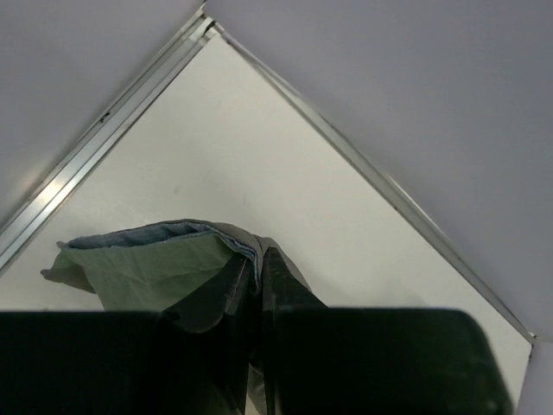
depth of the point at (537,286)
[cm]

Estimated at 74.8 cm.

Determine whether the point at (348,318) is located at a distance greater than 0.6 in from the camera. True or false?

true

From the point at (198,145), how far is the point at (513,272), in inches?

Roughly 29.0 in in a straight line.

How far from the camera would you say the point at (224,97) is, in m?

Close to 0.536 m.

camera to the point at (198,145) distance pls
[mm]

The point at (198,145) sits about 508 mm away.

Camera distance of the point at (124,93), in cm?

The camera is 47.4 cm from the point at (124,93).

